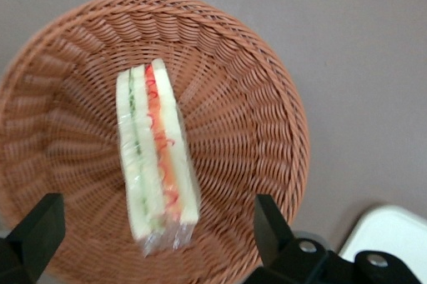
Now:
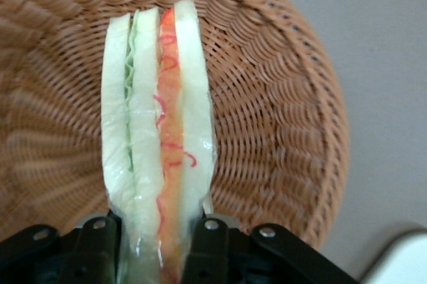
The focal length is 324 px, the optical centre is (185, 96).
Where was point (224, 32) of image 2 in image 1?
[212, 56]
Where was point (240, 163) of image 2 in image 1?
[231, 157]
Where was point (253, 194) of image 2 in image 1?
[243, 182]
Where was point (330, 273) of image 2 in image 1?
on the gripper
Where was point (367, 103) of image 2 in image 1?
[327, 105]
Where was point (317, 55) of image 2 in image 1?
[278, 69]
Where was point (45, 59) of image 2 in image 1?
[77, 84]
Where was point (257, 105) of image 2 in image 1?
[240, 110]
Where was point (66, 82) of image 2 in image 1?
[93, 101]
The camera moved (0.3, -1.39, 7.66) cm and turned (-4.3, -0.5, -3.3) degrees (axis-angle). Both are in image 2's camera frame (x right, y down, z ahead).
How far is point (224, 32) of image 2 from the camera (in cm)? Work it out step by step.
In image 1: (212, 56)
Lens distortion: small
Corrected for the turn = (212, 56) rotated by (4.3, 0.5, 3.3) degrees = (218, 33)
Parallax in x = 218 - 224 = -6 px, too small to triangulate
Depth by eye ≈ 24.6 cm
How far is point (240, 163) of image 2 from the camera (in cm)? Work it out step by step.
In image 1: (231, 157)
Lens distortion: small
Corrected for the turn = (231, 157) rotated by (4.3, 0.5, 3.3) degrees = (230, 135)
Parallax in y = 135 - 163 = -28 px
Pixels from centre = 135 - 96 = 39 px
Depth = (focal length * move down - pixels from centre * move ahead) / parallax = (324 * (-1.39) - 39 * 7.66) / (-28) = (-450.36 - 298.74) / (-28) = -749.1 / (-28) = 26.8 cm
